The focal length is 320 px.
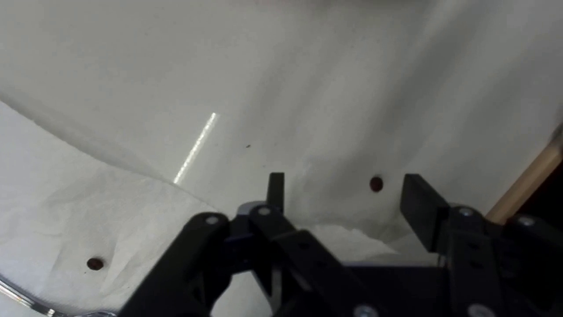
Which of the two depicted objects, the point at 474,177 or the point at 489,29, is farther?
the point at 474,177

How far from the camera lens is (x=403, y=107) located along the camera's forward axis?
0.614ft

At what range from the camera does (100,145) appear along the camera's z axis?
179mm

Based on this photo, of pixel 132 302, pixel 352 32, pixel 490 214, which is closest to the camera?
pixel 132 302

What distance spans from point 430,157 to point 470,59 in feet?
0.196

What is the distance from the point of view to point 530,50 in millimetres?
182

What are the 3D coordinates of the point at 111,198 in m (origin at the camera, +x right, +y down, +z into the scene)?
(-0.101, 0.022, 0.189)

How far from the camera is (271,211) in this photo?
0.122 metres

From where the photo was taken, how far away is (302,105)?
18.1 centimetres

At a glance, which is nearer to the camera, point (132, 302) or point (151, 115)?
point (132, 302)

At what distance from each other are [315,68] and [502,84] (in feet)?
0.364

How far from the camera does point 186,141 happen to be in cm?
18.3

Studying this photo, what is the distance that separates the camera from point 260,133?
18.5cm

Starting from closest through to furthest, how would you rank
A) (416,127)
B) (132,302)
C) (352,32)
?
(132,302) → (352,32) → (416,127)

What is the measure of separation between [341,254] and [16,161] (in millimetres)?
199

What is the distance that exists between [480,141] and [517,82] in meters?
0.038

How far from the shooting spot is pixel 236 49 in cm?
16.8

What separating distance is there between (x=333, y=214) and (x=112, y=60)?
0.501 feet

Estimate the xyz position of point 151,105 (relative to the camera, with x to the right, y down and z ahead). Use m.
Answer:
(-0.071, -0.030, 0.174)

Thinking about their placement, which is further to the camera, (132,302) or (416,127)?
(416,127)

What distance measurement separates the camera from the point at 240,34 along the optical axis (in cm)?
16.6

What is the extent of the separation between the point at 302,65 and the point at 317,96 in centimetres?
1.9

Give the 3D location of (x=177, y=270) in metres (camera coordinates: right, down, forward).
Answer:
(-0.029, 0.031, 0.090)
